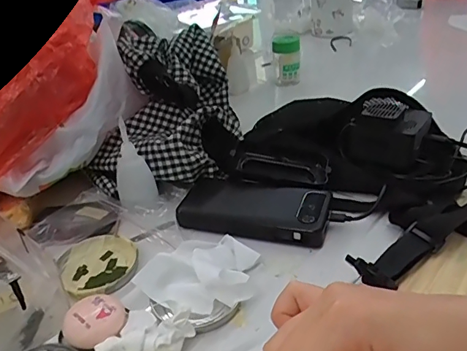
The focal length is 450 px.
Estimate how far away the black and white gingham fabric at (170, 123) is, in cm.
57.3
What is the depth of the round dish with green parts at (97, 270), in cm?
44.1
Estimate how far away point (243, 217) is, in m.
0.47
